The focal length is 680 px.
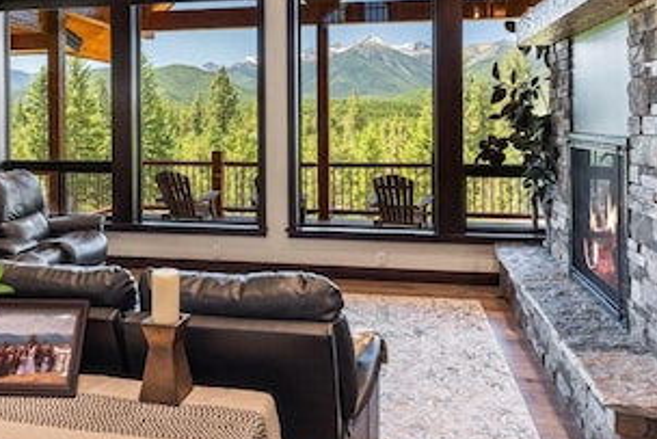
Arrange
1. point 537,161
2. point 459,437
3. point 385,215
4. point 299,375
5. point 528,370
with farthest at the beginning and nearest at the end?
point 385,215 → point 537,161 → point 528,370 → point 459,437 → point 299,375

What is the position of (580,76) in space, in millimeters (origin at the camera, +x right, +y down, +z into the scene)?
(1695, -982, 4624)

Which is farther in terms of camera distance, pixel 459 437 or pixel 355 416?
pixel 459 437

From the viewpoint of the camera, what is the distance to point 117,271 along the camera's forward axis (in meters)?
2.24

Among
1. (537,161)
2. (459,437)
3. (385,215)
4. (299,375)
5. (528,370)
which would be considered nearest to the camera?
(299,375)

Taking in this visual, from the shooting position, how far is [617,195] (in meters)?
3.93

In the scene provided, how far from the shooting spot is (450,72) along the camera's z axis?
609 centimetres

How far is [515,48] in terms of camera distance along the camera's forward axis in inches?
234

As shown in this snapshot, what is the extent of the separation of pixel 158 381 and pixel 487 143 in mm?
4604

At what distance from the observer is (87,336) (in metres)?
2.16

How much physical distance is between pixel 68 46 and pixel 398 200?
155 inches

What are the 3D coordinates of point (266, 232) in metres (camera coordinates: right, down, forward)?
(-0.60, 0.10, 6.47)

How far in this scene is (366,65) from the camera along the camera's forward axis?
21.3 ft

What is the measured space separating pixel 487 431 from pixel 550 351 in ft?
2.58

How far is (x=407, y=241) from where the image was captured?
6.29 meters

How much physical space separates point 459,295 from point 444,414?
95.7 inches

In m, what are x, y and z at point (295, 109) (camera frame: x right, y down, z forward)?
(-0.33, -1.05, 6.28)

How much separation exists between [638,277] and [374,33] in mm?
3714

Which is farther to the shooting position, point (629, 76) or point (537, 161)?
point (537, 161)

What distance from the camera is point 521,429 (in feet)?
11.3

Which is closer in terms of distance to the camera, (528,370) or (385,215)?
(528,370)

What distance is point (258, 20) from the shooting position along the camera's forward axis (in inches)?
244

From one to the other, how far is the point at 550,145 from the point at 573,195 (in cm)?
72
